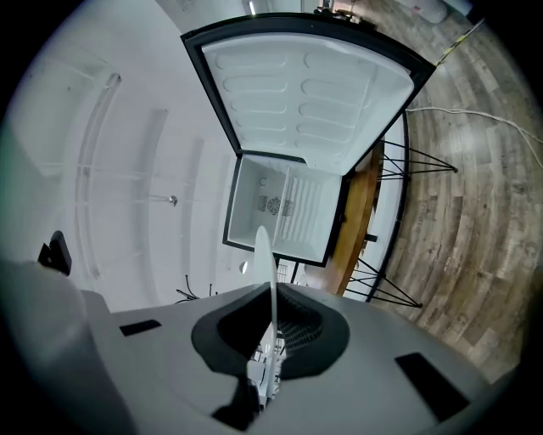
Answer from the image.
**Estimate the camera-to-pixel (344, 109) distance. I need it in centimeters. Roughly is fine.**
That's 30 centimeters.

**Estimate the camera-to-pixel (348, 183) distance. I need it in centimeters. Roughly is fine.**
That's 66 centimeters.

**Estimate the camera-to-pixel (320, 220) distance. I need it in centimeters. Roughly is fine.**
That's 83 centimeters.

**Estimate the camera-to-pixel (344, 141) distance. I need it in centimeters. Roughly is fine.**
That's 43 centimeters.

